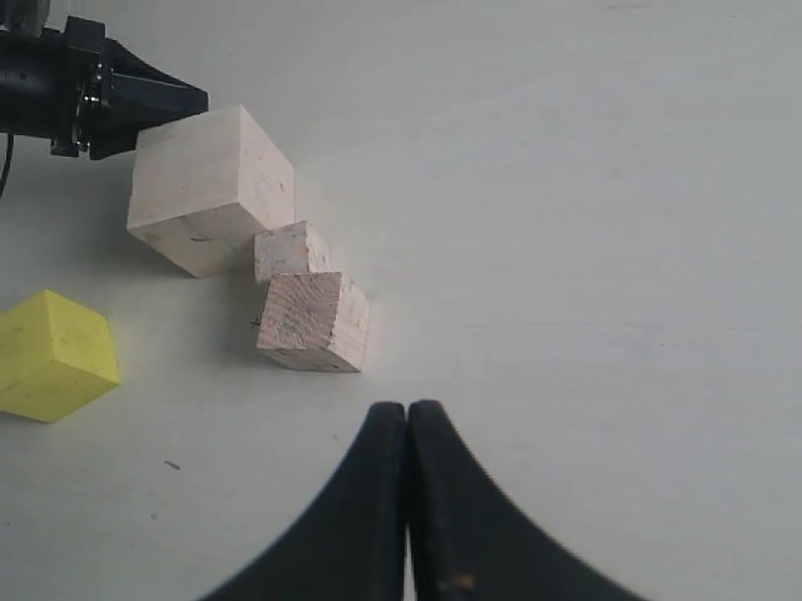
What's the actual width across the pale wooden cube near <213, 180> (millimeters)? 120
